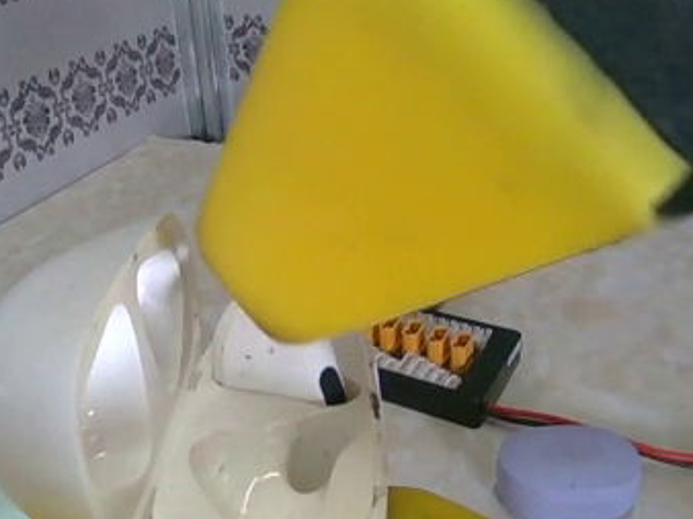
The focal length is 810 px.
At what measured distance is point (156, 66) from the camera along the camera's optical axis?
0.795 metres

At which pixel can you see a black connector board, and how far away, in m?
(447, 349), 0.440 m

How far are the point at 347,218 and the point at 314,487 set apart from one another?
1.12 inches

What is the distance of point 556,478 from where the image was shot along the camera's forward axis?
0.349 m

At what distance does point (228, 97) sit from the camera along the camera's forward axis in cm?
85.4

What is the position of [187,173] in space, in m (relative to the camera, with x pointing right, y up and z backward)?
(-0.144, 0.078, -0.719)

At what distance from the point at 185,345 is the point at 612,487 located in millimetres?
298

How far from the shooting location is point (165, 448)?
0.074 m

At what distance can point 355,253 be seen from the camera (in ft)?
0.211

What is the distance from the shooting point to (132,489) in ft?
0.219

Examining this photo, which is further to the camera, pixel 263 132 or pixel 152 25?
pixel 152 25

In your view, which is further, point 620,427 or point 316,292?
point 620,427

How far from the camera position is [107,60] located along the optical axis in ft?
2.398

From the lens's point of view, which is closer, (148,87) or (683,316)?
(683,316)

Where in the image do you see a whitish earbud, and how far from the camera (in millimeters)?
(271,362), 87 millimeters

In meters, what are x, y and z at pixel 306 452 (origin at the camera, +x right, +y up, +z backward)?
(-0.004, -0.018, -0.077)

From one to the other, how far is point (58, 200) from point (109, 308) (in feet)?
2.144

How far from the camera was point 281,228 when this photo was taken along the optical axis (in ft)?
0.219

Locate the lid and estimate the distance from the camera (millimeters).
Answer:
(72, 396), 60 millimeters

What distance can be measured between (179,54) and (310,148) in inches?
31.83

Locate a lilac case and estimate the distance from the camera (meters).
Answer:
[568,472], 0.350 meters
